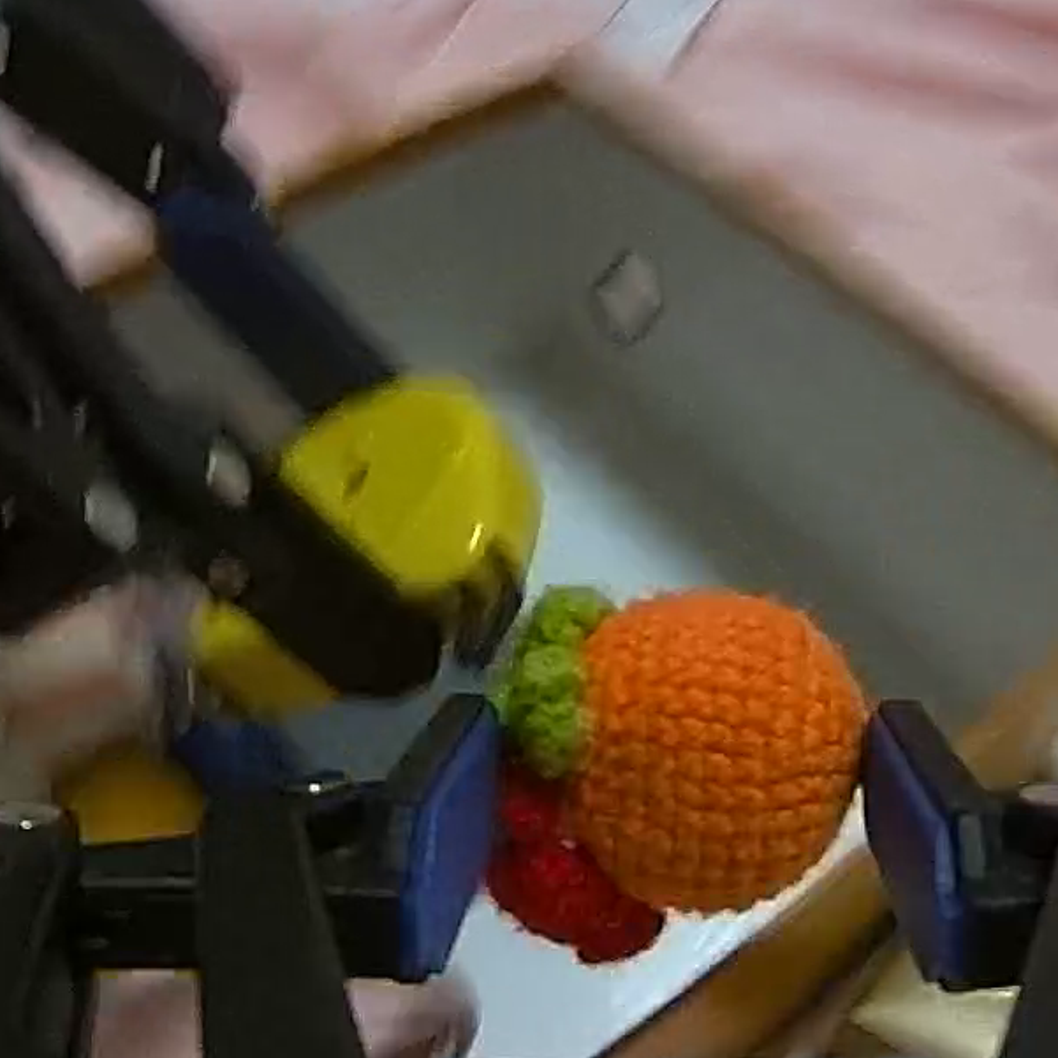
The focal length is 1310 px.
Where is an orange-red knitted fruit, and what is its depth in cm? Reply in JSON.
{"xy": [713, 786], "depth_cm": 12.6}
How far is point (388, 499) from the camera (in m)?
0.190
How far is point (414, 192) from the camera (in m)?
0.348
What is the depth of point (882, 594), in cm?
36.3
